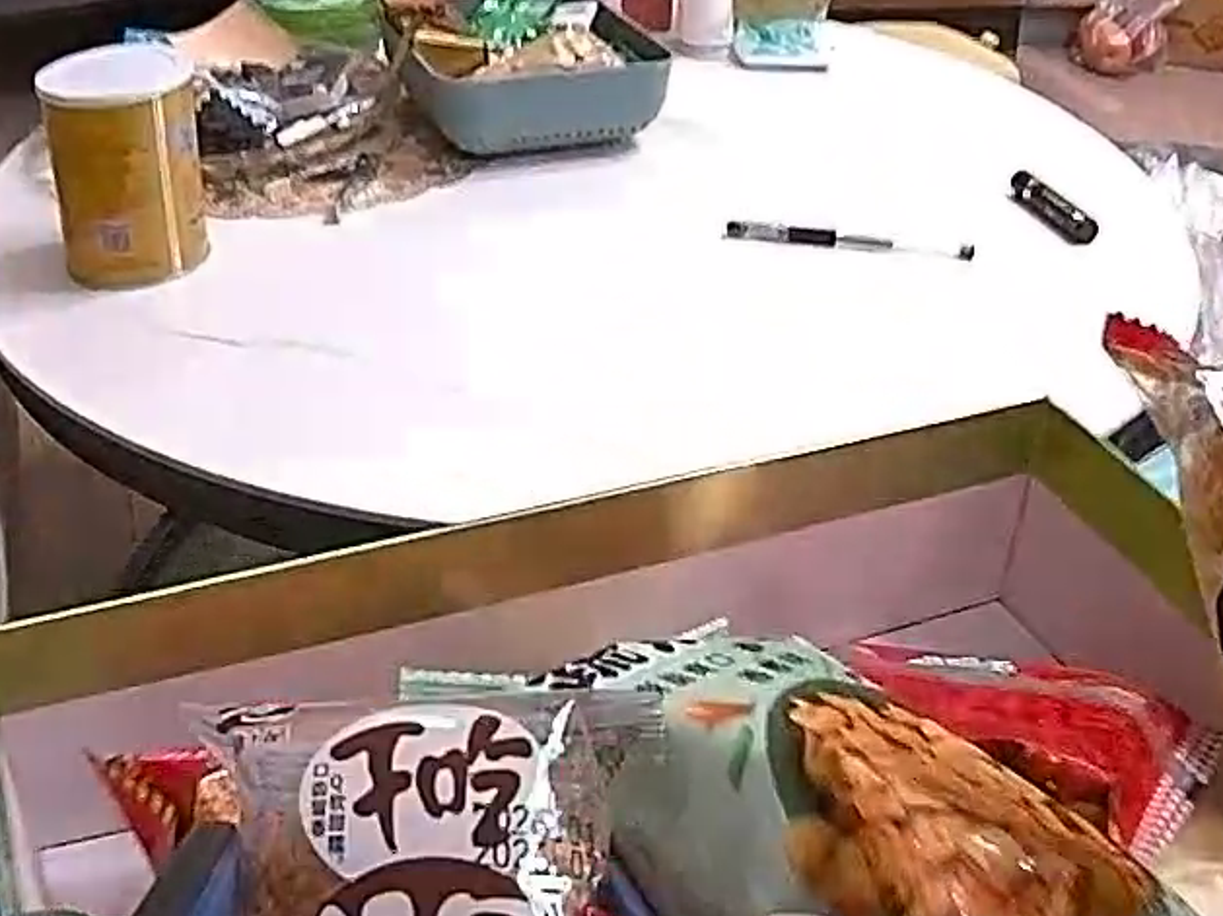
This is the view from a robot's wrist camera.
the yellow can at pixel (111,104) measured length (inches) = 5.2
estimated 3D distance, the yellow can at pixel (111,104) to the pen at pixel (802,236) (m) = 0.390
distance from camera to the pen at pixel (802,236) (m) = 0.801
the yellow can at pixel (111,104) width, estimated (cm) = 7.8
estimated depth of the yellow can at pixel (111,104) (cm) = 72.6
